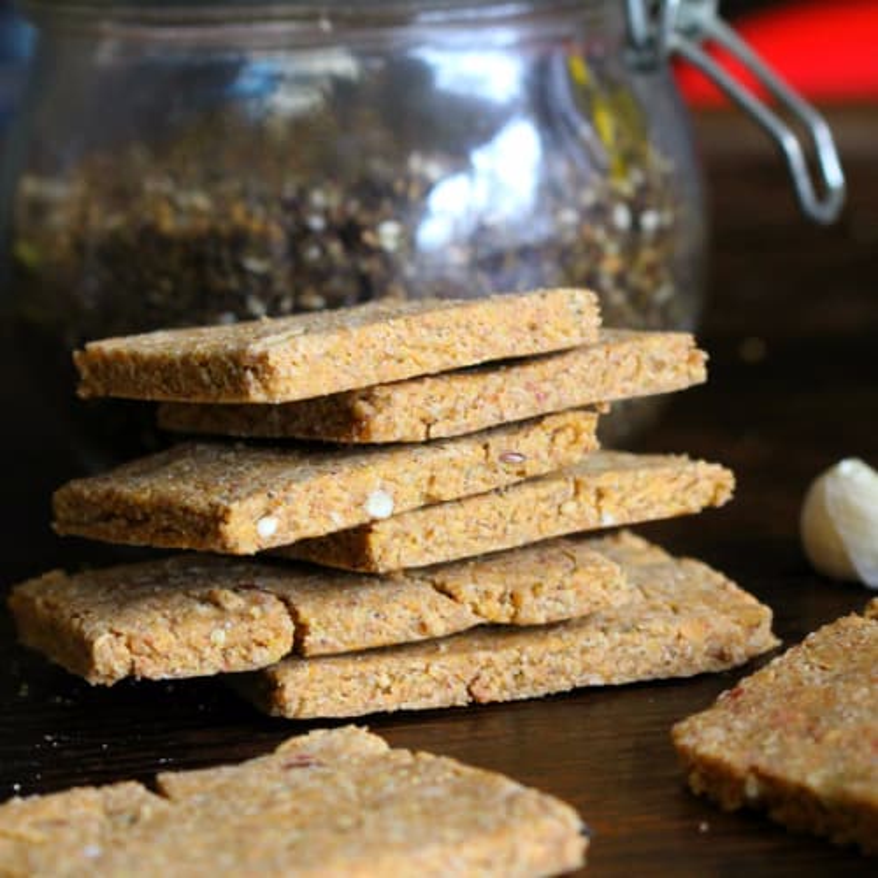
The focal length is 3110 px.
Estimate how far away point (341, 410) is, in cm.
40.8
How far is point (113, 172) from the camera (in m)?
0.484
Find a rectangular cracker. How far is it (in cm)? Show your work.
Location: (294, 610)
Opposite edges: (20, 631), (626, 583)
Size in pixels = sqrt((626 - 20)^2 + (631 - 583)^2) = 608 px
Physical size ≈ 8.0 cm
Distance from the camera = focal length * physical size / size in pixels = 3110 * 8.0 / 608 = 40.9 cm
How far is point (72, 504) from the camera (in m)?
0.427
